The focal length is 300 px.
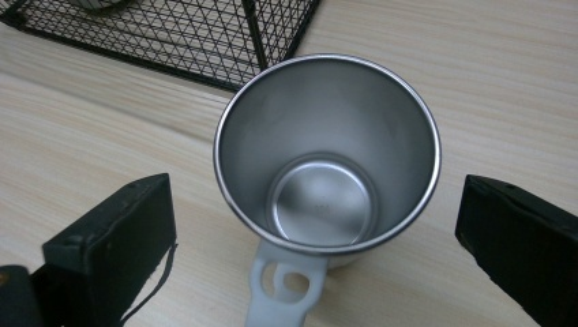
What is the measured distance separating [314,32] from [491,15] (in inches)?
6.19

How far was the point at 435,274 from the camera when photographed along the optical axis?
183 millimetres

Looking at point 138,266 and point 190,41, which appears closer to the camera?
point 138,266

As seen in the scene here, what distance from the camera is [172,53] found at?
0.919ft

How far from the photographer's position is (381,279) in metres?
0.185

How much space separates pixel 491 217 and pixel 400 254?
12.6 centimetres

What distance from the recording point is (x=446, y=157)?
8.39 inches

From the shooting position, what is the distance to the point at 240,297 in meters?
0.189

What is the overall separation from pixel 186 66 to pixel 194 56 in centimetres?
1.2

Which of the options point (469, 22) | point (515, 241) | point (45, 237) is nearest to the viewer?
point (515, 241)

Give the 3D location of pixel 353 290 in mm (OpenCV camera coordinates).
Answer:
(41, 80, 184)

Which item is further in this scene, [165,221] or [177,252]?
[177,252]

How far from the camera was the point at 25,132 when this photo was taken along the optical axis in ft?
0.855

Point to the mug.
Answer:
(327, 154)

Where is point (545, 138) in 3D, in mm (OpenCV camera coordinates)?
(185, -18, 211)

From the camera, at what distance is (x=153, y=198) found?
2.90 inches

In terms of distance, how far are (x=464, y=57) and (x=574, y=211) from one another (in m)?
0.137

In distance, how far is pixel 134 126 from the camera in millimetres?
252
